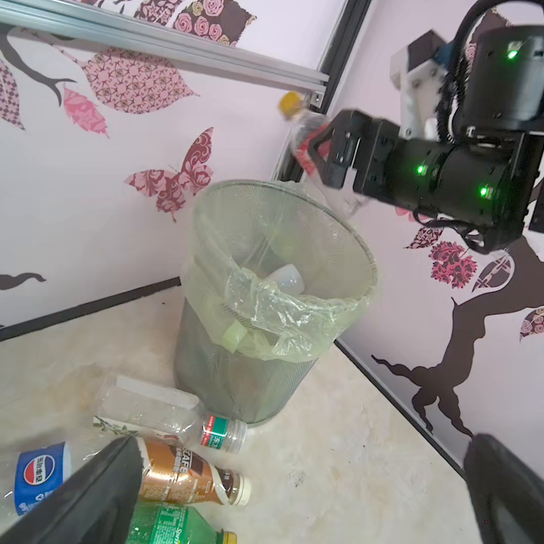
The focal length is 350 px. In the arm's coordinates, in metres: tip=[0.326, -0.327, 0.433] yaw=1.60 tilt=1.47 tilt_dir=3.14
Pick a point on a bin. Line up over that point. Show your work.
Bin: pixel (223, 373)
Where the gripper would land: below the image
Gap right in the image ≈ 0.006 m
Gap up in the image ≈ 0.268 m
Image right, in the arm's axes = (cos(yaw), sin(yaw)) = (cos(1.60), sin(1.60)) = (-0.029, 1.000)
Image up, in the arm's axes = (-sin(yaw), cos(yaw)) = (-1.000, -0.029)
Move = gap right * image right + gap up * image up = 0.006 * (-0.029, 1.000) + 0.268 * (-1.000, -0.029) = (-0.268, -0.002) m
Target = tip + move = (0.326, -0.327) + (-0.268, -0.002) = (0.058, -0.329) m
Length of the move = sqrt((-0.268)^2 + (-0.002)^2) = 0.268 m
Lined up before moving (within 0.02 m)? 0.268 >= 0.02, so no
